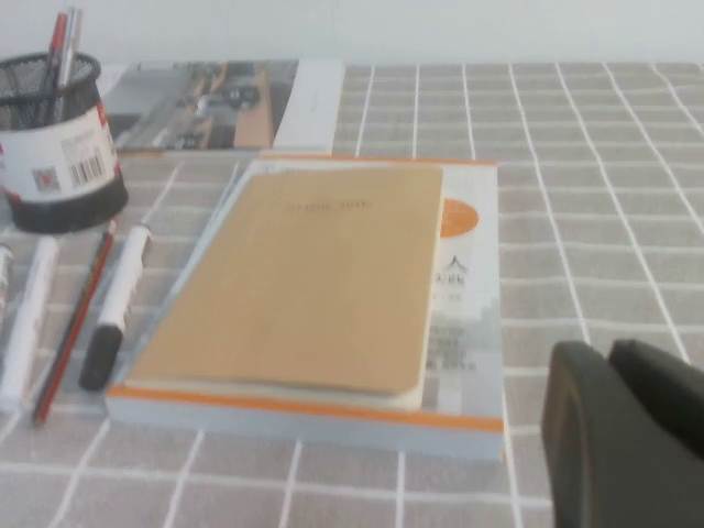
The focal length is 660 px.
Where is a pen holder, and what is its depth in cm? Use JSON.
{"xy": [62, 180], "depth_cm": 44.8}
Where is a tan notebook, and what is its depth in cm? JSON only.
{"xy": [304, 297], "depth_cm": 35.0}
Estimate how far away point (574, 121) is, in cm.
58.8
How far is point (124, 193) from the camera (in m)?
0.494
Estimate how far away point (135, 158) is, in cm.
55.7
